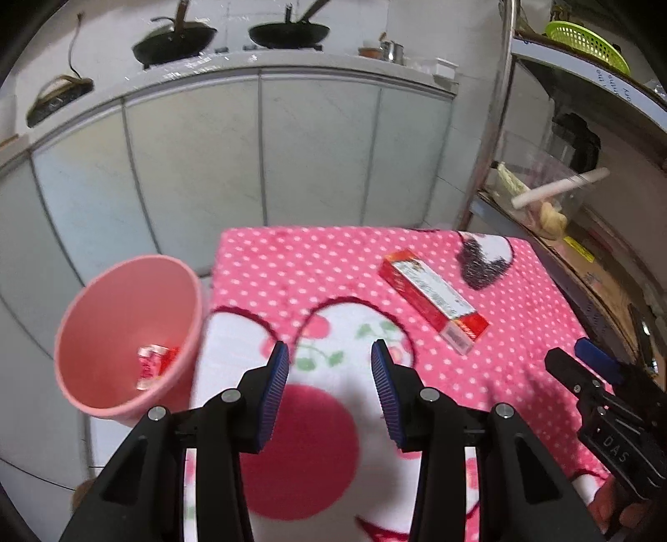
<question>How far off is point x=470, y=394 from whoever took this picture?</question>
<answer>About 196 mm</answer>
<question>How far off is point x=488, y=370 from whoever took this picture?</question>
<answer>About 215 mm</answer>
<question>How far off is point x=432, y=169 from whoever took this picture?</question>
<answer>About 999 mm</answer>
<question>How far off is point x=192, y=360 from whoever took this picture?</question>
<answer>About 199 mm</answer>
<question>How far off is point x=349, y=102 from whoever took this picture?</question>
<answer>About 669 mm</answer>
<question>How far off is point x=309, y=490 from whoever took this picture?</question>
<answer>About 135 mm</answer>
